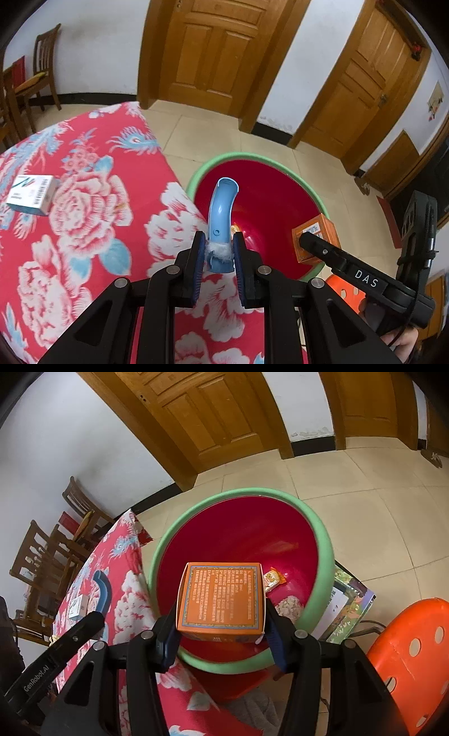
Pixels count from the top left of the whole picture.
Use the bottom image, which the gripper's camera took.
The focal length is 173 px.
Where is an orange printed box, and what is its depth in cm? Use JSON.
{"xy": [221, 596], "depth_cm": 9.4}
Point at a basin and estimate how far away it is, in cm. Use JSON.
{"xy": [322, 540], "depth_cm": 13.5}
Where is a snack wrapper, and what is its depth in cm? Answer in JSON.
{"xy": [274, 580], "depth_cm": 38.6}
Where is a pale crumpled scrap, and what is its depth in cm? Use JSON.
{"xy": [291, 609], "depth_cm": 32.2}
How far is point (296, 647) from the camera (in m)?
0.068
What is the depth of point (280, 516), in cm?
23.3
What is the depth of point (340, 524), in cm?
66.3
